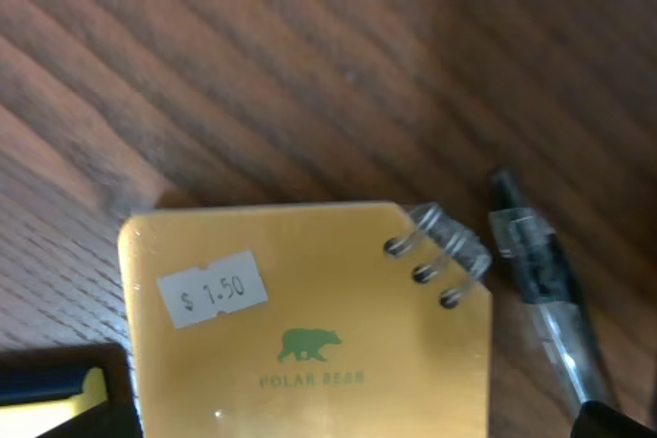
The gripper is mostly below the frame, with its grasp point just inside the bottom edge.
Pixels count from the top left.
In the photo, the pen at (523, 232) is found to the right of the gripper.
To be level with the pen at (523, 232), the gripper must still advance 3 centimetres.
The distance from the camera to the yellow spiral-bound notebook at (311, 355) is 10 centimetres.
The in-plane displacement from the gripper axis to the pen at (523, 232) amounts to 4 centimetres to the right and 3 centimetres up.
